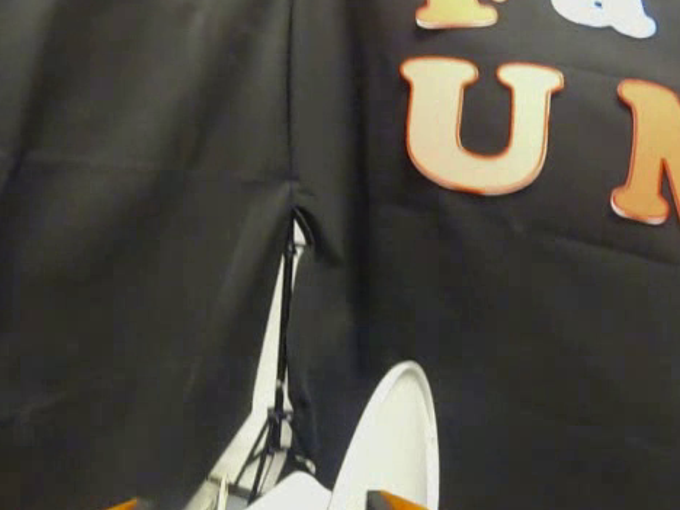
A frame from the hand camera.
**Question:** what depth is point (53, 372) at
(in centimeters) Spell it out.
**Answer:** sixty-four centimetres

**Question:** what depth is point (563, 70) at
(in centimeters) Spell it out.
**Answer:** eighty-five centimetres

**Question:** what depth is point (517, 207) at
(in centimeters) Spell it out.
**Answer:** ninety-five centimetres

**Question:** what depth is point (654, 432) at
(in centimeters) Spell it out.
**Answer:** eighty centimetres

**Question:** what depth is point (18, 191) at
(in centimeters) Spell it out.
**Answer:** fifty-four centimetres

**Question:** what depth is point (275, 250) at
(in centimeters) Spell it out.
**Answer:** one hundred sixteen centimetres

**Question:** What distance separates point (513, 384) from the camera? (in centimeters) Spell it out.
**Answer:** ninety-eight centimetres

